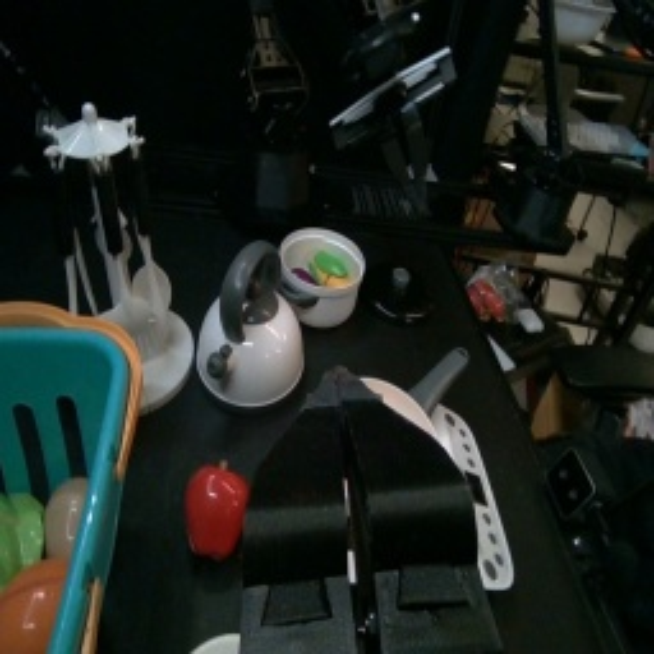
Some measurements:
Question: The silver kettle seen at (251, 328) closer than 92 cm to the lens?
Answer: Yes

Question: Is the surface at (389, 287) nearer than 30 cm to the camera or not?
Answer: No

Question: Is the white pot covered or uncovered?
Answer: The white pot is uncovered, with colorful items visible inside.

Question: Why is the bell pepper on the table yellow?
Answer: It's red, not yellow.

Question: Can you tell if the surface at (192, 604) is closer to the camera than the surface at (16, 200)?
Answer: Yes

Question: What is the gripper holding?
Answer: The gripper doesn't appear to be holding anything.

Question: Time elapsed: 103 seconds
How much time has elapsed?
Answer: 103 seconds

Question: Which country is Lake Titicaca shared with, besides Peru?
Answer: Lake Titicaca is shared between Peru and Bolivia.

Question: which one is more distant the surface at (111, 496) or the surface at (468, 215)
Answer: The farther one is the surface at (468, 215).

